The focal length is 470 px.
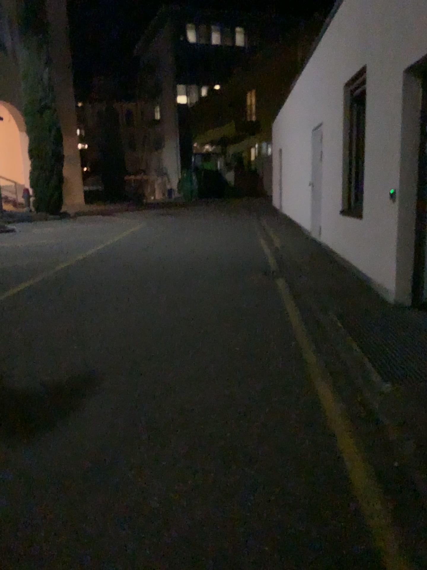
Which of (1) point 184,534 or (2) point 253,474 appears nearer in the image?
(1) point 184,534

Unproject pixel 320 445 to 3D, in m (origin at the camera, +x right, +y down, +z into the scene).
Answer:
(0.56, 0.86, 2.41)

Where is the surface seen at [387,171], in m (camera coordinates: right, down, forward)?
(1.66, -1.02, 4.45)

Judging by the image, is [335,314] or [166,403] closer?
[166,403]

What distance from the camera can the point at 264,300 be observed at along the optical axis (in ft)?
16.1

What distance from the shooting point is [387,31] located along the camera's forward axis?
14.3 ft

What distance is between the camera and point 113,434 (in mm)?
2527

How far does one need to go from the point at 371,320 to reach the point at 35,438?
2.91 metres

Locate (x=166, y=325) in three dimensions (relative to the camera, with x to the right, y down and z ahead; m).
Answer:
(-0.42, 0.43, 4.28)

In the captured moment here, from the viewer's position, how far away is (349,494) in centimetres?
205

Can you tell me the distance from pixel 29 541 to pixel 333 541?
1167 millimetres

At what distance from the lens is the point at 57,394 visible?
2994mm

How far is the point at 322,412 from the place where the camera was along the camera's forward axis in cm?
271

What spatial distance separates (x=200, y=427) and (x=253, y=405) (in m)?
0.41

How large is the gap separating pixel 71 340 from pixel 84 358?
0.44m

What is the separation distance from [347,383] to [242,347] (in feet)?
3.01

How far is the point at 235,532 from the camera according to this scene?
182 centimetres

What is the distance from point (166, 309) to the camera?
4.73 m

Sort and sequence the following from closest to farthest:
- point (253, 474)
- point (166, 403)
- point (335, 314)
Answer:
point (253, 474) → point (166, 403) → point (335, 314)

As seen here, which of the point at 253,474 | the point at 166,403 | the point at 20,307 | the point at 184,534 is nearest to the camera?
the point at 184,534

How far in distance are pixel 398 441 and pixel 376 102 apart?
3.48m

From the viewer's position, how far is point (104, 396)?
2.96 m
